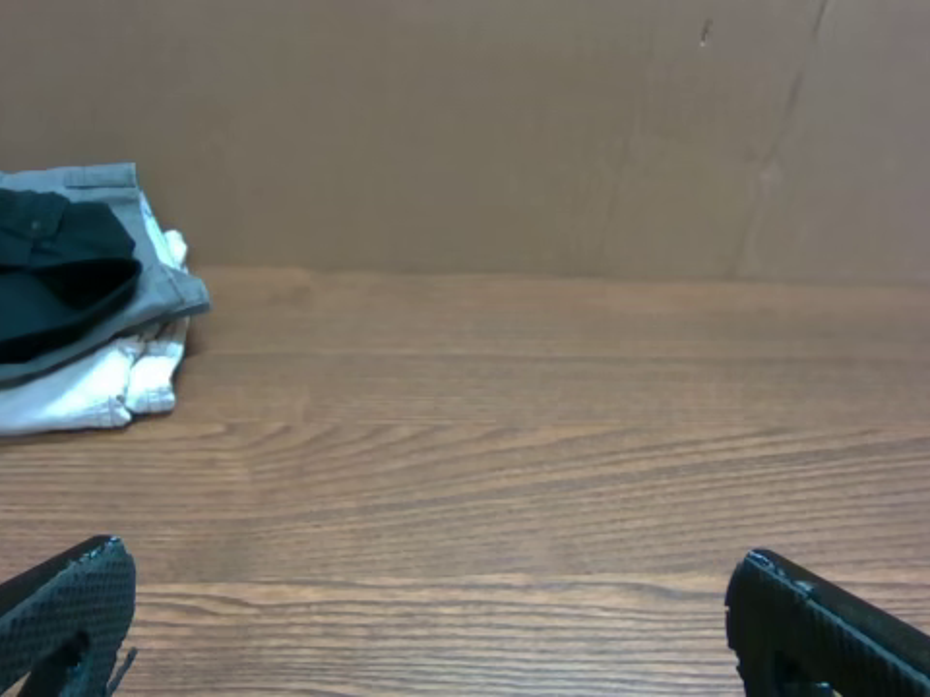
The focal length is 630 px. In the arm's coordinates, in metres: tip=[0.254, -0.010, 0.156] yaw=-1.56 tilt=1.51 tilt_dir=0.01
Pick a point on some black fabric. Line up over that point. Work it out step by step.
Black fabric: at (28, 252)
Going straight down, the gripper lands: below the image
Gap right in the image: about -0.249 m
Gap up in the image: about 0.299 m
Image right, in the arm's axes = (cos(yaw), sin(yaw)) = (cos(-1.56), sin(-1.56)) = (0.011, -1.000)
Image up, in the arm's axes = (-sin(yaw), cos(yaw)) = (1.000, 0.011)
Move = gap right * image right + gap up * image up = -0.249 * (0.011, -1.000) + 0.299 * (1.000, 0.011) = (0.296, 0.252) m
Target = tip + move = (0.254, -0.010) + (0.296, 0.252) = (0.550, 0.242) m
Length of the move = sqrt(0.296^2 + 0.252^2) = 0.389 m
Lined up already (within 0.02 m)? 0.389 >= 0.02, so no
